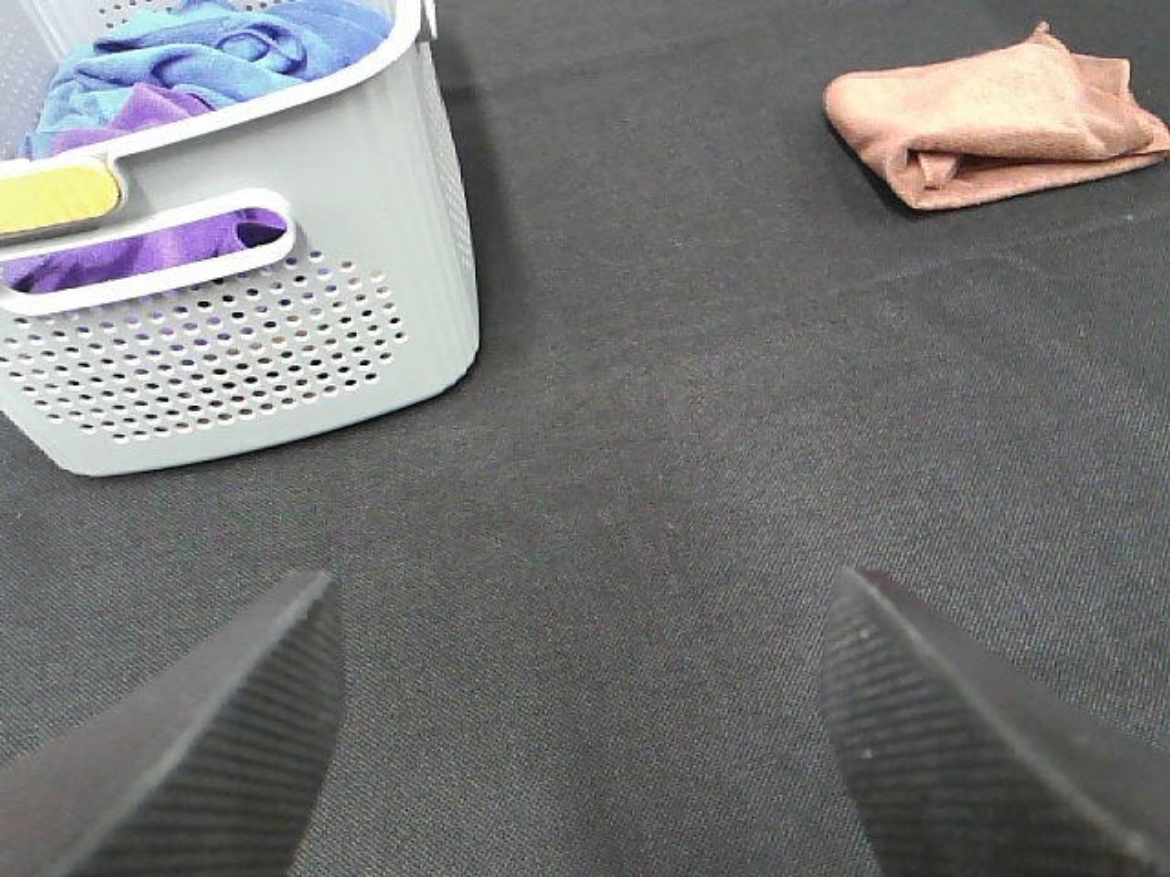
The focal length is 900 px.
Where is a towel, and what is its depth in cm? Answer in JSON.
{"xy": [995, 116], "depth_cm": 54.3}
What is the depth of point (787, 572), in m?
0.398
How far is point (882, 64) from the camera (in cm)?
63.7
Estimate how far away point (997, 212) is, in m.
0.528
